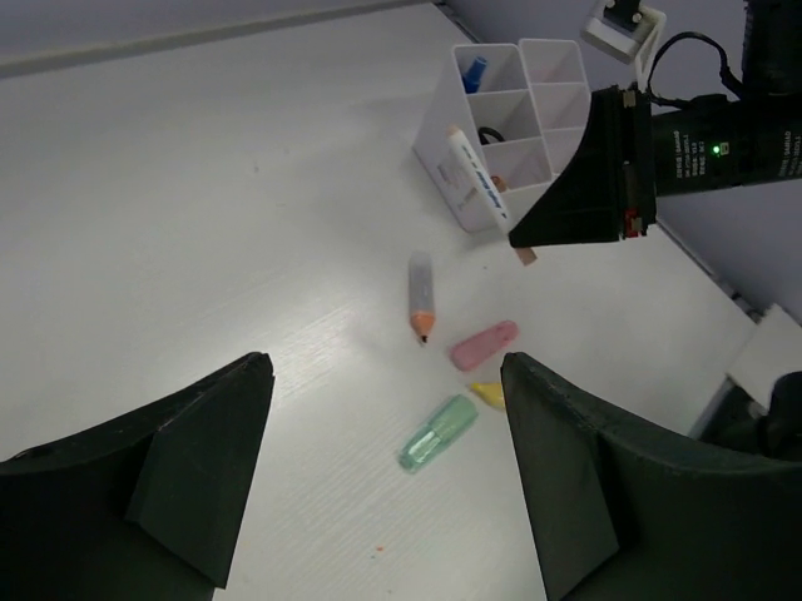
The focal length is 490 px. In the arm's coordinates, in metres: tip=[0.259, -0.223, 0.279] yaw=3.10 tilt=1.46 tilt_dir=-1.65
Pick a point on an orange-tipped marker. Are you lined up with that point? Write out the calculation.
Orange-tipped marker: pixel (421, 281)
Going straight down, the gripper lands at: (282, 513)
Error right in the image ≈ 0.109 m
Error up in the image ≈ 0.226 m
Image right, in the arm's axes = (cos(yaw), sin(yaw)) = (cos(3.10), sin(3.10)) = (-0.999, 0.042)
Image up, in the arm's axes = (-sin(yaw), cos(yaw)) = (-0.042, -0.999)
Move = error right × image right + error up × image up = 0.109 × (-0.999, 0.042) + 0.226 × (-0.042, -0.999) = (-0.118, -0.221) m
Goal = tip + move = (0.259, -0.223) + (-0.118, -0.221) = (0.141, -0.444) m
Distance to move = √((-0.118)² + (-0.221)²) = 0.251 m
Lined up (within 0.02 m)? 0.251 ≥ 0.02, so no
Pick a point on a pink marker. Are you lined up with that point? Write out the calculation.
Pink marker: pixel (480, 347)
Going straight down, the gripper lands at: (282, 513)
Error right in the image ≈ 0.172 m
Error up in the image ≈ 0.162 m
Image right, in the arm's axes = (cos(yaw), sin(yaw)) = (cos(3.10), sin(3.10)) = (-0.999, 0.042)
Image up, in the arm's axes = (-sin(yaw), cos(yaw)) = (-0.042, -0.999)
Move = error right × image right + error up × image up = 0.172 × (-0.999, 0.042) + 0.162 × (-0.042, -0.999) = (-0.179, -0.155) m
Goal = tip + move = (0.259, -0.223) + (-0.179, -0.155) = (0.080, -0.378) m
Distance to move = √((-0.179)² + (-0.155)²) = 0.237 m
Lined up (within 0.02 m)? 0.237 ≥ 0.02, so no
